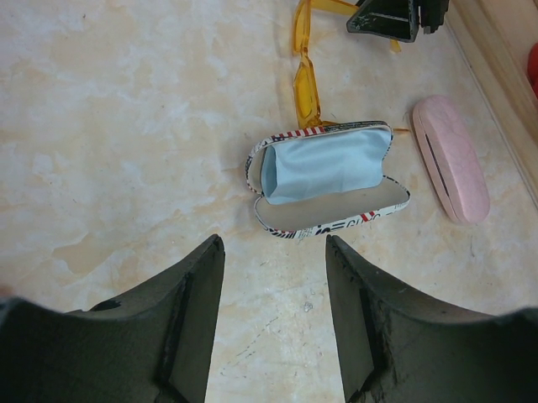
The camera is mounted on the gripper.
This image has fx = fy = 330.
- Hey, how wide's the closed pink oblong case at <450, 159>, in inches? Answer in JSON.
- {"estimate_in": 2.2}
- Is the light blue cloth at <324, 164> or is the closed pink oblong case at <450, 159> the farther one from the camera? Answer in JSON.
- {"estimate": "closed pink oblong case"}
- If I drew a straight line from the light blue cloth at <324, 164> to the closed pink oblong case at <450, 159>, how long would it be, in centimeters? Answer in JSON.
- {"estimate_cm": 15.9}
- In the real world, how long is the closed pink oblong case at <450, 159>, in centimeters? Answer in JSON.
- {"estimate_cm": 15.3}
